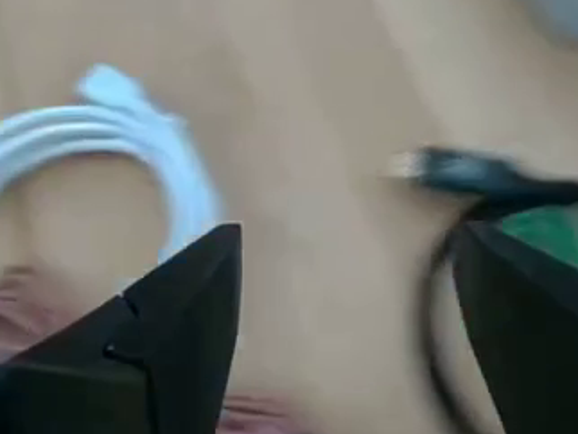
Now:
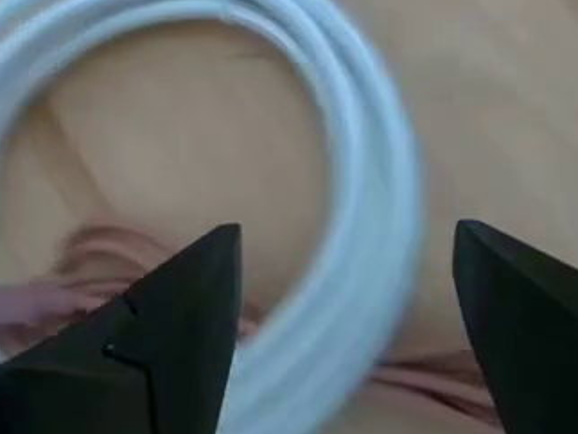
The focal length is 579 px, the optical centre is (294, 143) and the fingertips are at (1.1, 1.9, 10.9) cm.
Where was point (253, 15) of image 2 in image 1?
[153, 158]
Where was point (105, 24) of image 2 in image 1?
[69, 146]
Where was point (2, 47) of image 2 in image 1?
[8, 144]
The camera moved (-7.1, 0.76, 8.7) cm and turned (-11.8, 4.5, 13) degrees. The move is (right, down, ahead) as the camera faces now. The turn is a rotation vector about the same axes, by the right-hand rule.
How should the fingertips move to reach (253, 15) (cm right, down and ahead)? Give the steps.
Same point in image 1: (153, 158)
Lens distortion: small
Without the rotation = (153, 158) rotated by (11.8, -4.5, -13) degrees = (96, 76)
Shift in x = 96 - 253 = -157 px
Pixels from centre = 96 - 294 = -198 px
Depth = (focal length * move right - pixels from centre * move ahead) / shift = (579 * (-7.1) - (-198) * 8.7) / (-157) = (-4110.9 - (-1722.6)) / (-157) = -2388.3 / (-157) = 15.2 cm
Right of the camera = (x - centre x) * depth / focal length = (253 - 294) * 15.2 / 579 = -1.1 cm
Down from the camera = (y - centre y) * depth / focal length = (15 - 143) * 15.2 / 579 = -3.4 cm
From the fingertips = (right, down, depth) - fingertips = (-1.1, -3.4, 15.2) - (1.1, 1.9, 10.9) = (-2.2, -5.3, 4.3) cm
Would closing now pinch that exact spot? no
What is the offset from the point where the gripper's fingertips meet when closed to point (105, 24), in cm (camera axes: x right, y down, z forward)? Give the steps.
Same point in image 1: (69, 146)
Lens distortion: small
Without the rotation = (69, 146) rotated by (11.8, -4.5, -13) degrees = (5, 83)
Shift in x = 5 - 105 = -100 px
Pixels from centre = 5 - 294 = -289 px
Depth = (focal length * move right - pixels from centre * move ahead) / shift = (579 * (-7.1) - (-289) * 8.7) / (-100) = (-4110.9 - (-2514.3)) / (-100) = -1596.6 / (-100) = 16.0 cm
Right of the camera = (x - centre x) * depth / focal length = (105 - 294) * 16.0 / 579 = -5.2 cm
Down from the camera = (y - centre y) * depth / focal length = (24 - 143) * 16.0 / 579 = -3.3 cm
From the fingertips = (right, down, depth) - fingertips = (-5.2, -3.3, 16.0) - (1.1, 1.9, 10.9) = (-6.3, -5.2, 5.1) cm
Would closing now pinch that exact spot? no
